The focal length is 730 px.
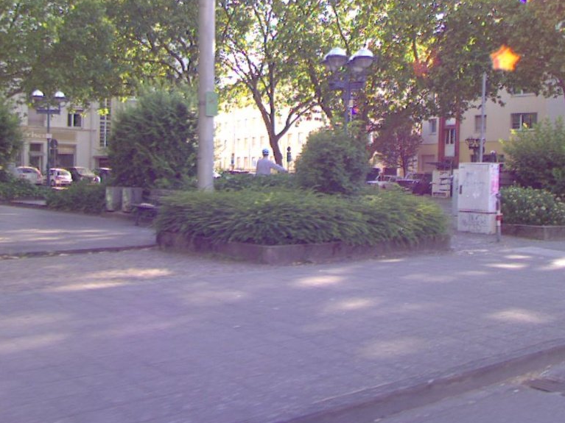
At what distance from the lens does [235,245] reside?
438 inches

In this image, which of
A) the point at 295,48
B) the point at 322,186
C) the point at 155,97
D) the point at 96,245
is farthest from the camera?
the point at 295,48

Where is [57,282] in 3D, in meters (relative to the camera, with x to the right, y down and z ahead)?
(-2.49, 0.76, 7.91)

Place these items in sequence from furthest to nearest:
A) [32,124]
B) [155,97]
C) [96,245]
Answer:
[32,124] > [155,97] > [96,245]

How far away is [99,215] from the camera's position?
61.3ft

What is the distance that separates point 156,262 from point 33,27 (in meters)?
30.3

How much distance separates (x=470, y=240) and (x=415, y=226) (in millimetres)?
2125

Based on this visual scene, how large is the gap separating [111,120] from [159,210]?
7716 millimetres

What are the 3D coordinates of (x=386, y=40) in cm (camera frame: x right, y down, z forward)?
(662, -1068, 4750)

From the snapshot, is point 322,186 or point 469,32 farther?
point 469,32

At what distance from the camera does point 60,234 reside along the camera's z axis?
1320 cm

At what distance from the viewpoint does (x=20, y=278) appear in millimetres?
8187

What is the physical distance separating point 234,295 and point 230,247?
3.57 m

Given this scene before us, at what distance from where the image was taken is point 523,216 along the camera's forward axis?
55.1ft

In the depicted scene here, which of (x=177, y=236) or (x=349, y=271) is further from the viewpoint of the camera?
(x=177, y=236)

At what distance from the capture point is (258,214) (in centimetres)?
1074

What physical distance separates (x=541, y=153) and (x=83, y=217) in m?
11.3

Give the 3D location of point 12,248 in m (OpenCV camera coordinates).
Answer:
(-4.15, 0.55, 10.97)

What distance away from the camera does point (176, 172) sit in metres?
18.3

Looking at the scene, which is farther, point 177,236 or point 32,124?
point 32,124

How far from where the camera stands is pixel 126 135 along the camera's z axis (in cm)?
1890

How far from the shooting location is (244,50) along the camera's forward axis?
5373 centimetres

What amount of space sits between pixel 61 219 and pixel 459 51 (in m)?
25.8
